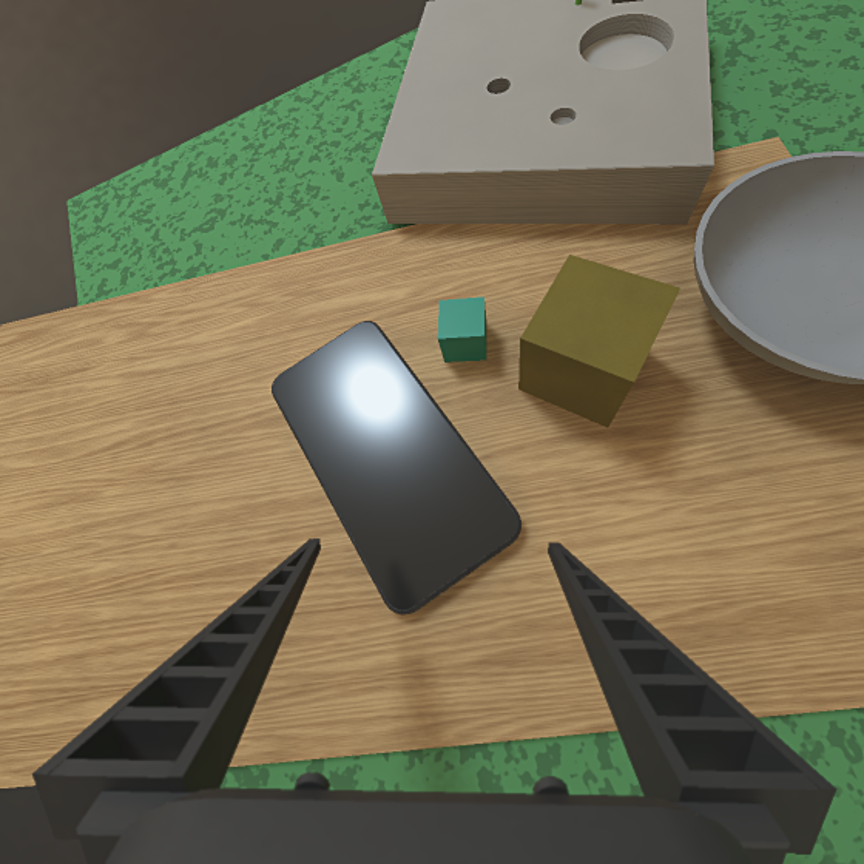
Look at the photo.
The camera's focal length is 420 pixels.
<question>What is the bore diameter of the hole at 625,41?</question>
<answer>0.053 meters.</answer>
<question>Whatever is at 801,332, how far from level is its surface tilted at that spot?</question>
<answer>0 deg.</answer>
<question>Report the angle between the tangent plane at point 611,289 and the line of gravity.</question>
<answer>90 deg.</answer>
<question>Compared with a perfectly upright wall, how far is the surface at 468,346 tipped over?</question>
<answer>0 deg.</answer>
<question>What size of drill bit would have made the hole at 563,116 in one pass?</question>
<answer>0.014 meters.</answer>
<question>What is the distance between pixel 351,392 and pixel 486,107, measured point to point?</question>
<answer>0.189 meters.</answer>
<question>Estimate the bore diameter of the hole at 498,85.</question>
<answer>0.014 meters.</answer>
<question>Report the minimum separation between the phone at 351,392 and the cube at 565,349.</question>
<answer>0.040 meters.</answer>
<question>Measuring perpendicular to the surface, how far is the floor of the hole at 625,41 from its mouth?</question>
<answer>0.010 meters.</answer>
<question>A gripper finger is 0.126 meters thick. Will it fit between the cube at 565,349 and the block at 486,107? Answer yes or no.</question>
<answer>No.</answer>
